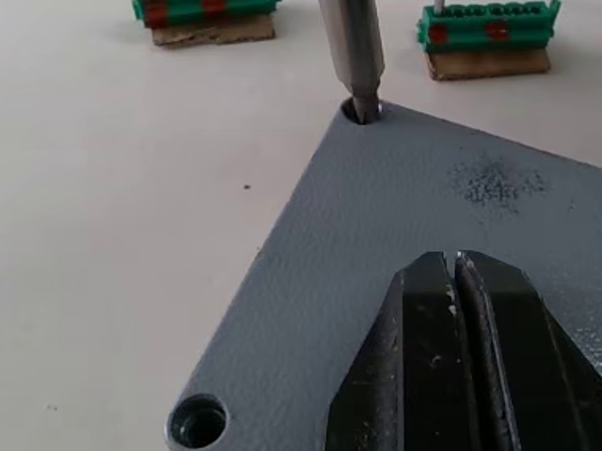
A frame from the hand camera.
Along its longest axis, how long is the green connector @ 515,24?
a: 0.071 metres
b: 0.048 metres
b

how wide the green connector @ 515,24 is, in meters?
0.014 metres

